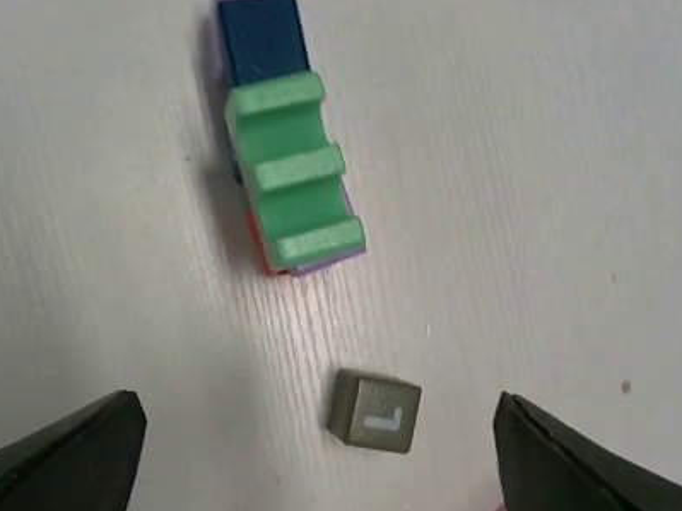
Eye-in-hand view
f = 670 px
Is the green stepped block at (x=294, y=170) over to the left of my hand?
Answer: yes
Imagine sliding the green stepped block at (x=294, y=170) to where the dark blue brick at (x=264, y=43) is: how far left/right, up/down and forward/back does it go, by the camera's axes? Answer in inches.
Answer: 0.5 to the left, 2.1 up, 0.9 forward
